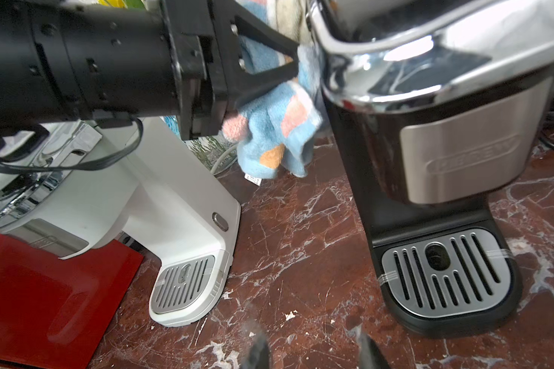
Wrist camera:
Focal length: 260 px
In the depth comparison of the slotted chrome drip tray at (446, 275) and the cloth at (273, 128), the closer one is the cloth.
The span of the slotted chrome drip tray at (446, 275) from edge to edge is 3 inches.
